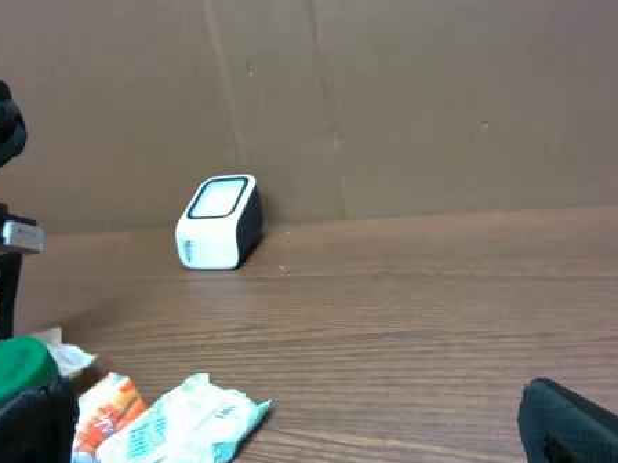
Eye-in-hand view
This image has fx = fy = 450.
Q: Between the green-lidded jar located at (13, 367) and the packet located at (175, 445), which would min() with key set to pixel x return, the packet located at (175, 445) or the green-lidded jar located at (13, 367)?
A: the green-lidded jar
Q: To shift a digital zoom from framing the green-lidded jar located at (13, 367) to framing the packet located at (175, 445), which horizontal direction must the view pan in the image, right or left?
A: right
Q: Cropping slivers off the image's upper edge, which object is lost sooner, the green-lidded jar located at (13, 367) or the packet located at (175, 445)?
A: the green-lidded jar
